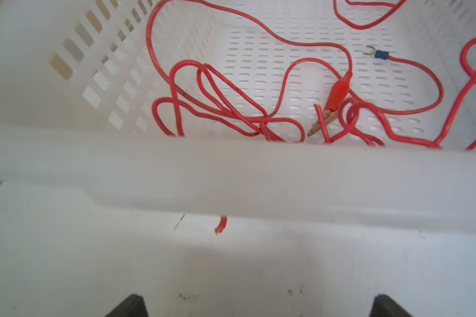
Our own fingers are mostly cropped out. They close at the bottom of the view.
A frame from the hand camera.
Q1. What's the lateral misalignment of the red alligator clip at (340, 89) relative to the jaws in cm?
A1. 7.0 right

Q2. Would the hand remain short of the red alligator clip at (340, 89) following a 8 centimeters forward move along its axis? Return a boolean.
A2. true

